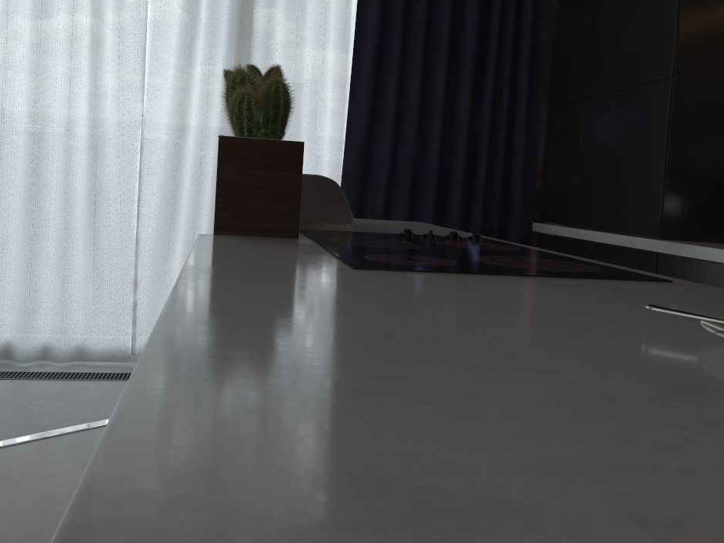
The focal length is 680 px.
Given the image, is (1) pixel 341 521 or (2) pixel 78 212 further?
(2) pixel 78 212

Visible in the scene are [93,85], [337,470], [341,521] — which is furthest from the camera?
[93,85]

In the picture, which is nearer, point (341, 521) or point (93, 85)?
point (341, 521)

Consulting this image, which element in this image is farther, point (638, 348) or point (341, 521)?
point (638, 348)

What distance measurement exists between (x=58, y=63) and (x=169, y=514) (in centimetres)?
313

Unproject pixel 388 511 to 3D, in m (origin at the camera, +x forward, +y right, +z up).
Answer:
(0.25, 0.01, -0.09)

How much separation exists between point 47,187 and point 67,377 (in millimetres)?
829

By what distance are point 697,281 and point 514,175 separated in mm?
1267

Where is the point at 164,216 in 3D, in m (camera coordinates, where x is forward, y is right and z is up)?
(3.05, -0.89, 0.25)

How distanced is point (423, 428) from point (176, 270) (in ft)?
9.59

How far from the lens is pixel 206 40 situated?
118 inches

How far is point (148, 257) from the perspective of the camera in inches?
122

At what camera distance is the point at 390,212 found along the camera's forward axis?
323 cm

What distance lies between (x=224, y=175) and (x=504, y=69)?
2227mm

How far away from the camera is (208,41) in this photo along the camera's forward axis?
3.00 m

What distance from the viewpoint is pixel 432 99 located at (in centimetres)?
319

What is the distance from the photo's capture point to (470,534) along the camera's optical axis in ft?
0.79

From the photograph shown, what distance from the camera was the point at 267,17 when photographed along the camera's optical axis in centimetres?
302

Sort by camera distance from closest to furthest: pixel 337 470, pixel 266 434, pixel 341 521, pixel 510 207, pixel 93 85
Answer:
pixel 341 521 < pixel 337 470 < pixel 266 434 < pixel 93 85 < pixel 510 207

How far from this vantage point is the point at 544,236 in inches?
128

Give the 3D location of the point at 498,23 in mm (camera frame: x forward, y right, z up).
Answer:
(3153, 647, 1174)

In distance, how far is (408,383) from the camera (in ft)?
1.36

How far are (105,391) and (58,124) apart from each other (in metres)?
1.19
